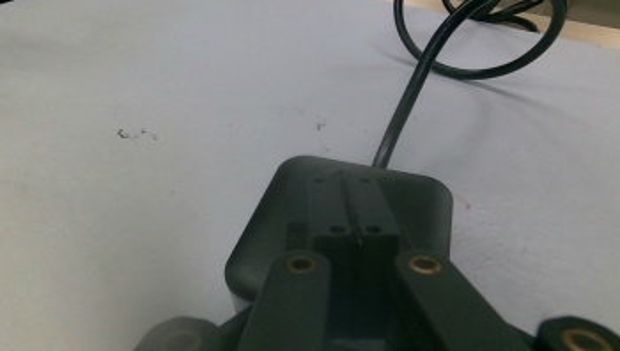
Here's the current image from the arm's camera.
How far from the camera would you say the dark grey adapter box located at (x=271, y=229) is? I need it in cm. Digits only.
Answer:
11.0
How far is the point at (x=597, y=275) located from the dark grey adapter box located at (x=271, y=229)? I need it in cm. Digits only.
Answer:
14.9
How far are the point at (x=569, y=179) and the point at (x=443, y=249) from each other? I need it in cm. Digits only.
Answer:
16.4
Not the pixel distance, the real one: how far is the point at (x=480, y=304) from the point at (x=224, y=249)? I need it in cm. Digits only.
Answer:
13.9
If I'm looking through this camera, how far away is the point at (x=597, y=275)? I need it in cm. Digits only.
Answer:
16.6
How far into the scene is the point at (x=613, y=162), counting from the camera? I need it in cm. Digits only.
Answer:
21.8
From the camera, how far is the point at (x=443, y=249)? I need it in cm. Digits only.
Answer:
8.9
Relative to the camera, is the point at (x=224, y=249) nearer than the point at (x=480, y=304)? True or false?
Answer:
False.
